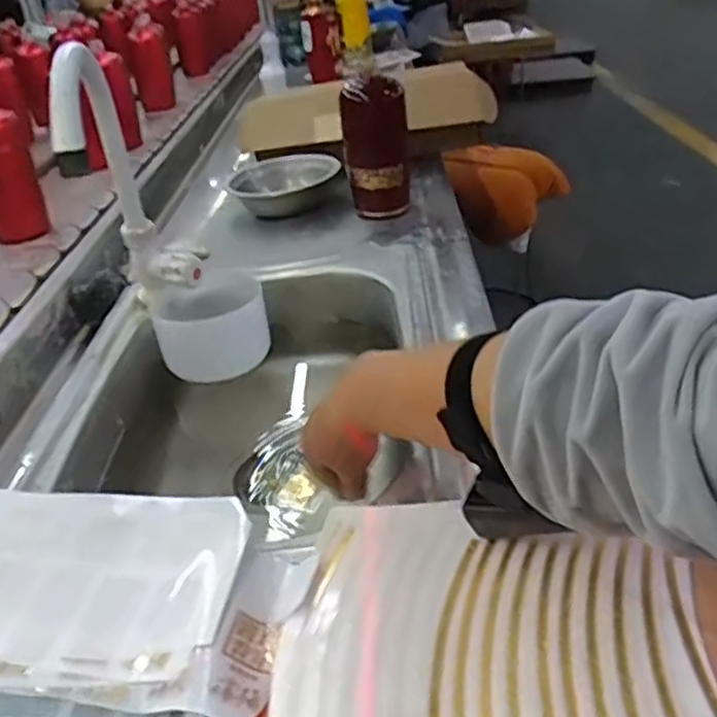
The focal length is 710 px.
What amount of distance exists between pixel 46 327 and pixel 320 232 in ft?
1.199

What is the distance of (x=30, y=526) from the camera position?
47.7cm

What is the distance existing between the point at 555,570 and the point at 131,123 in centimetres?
121.6

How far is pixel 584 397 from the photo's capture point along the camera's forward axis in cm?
30.3

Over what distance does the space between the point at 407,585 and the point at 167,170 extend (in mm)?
1034

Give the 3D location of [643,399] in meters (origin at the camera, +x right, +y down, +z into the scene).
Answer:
(0.109, 0.016, 0.273)

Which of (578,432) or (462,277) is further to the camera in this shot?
(462,277)

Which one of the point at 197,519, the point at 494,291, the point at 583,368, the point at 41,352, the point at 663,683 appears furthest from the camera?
the point at 494,291

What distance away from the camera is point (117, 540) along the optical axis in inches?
18.22

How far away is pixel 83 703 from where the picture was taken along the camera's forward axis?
1.246 feet

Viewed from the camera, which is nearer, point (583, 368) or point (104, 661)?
point (583, 368)

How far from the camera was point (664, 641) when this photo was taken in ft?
1.184

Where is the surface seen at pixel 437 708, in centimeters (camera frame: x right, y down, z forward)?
(3.9, 17.3, 35.3)

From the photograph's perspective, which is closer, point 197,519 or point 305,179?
point 197,519

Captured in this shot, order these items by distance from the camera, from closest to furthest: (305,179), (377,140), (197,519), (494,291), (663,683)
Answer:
(663,683), (197,519), (377,140), (305,179), (494,291)

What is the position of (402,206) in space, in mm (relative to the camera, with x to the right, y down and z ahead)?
(58, -202, 948)

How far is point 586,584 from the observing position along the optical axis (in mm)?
394

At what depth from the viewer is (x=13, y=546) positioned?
0.467 meters

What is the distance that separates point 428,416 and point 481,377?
0.141 feet

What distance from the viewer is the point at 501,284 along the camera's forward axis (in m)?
2.112

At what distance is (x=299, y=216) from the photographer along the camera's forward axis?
3.292ft

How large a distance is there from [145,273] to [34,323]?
0.413 ft
